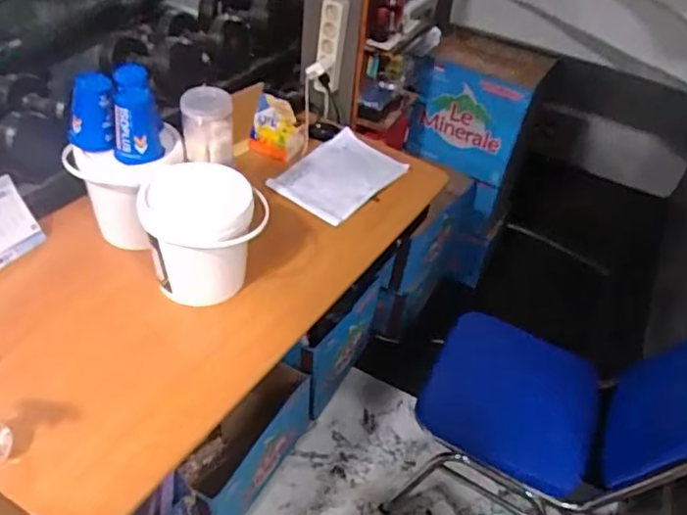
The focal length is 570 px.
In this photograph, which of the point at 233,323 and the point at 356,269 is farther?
the point at 356,269

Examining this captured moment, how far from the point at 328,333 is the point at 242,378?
2.290 feet

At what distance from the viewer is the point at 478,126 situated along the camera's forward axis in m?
2.04

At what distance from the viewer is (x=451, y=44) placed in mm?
2032

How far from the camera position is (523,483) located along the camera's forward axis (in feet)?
4.37

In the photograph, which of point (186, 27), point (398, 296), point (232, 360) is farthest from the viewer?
point (398, 296)

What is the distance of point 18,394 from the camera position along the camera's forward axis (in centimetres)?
92.8

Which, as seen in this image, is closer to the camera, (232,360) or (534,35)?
(232,360)

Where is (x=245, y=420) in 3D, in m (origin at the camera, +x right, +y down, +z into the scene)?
(-0.319, 0.530, 1.849)

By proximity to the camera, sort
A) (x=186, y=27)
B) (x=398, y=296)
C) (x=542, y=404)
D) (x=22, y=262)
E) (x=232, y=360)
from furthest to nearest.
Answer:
(x=398, y=296) → (x=186, y=27) → (x=542, y=404) → (x=22, y=262) → (x=232, y=360)

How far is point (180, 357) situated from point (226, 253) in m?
0.21

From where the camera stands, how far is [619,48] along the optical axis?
152.1cm

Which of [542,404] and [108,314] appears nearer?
[108,314]

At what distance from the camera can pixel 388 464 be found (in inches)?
72.60

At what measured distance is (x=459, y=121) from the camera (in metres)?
2.07

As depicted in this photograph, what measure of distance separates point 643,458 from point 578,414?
0.759 ft

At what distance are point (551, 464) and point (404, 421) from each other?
517 millimetres

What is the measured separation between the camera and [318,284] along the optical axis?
3.970 ft

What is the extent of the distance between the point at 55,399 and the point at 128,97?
0.56 metres

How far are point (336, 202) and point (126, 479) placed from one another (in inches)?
31.82

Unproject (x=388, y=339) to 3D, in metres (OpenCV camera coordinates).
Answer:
(0.178, 0.324, 2.249)

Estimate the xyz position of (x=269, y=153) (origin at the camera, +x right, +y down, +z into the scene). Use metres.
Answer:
(-0.208, -0.295, 1.607)

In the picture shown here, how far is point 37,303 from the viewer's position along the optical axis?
111.1 cm
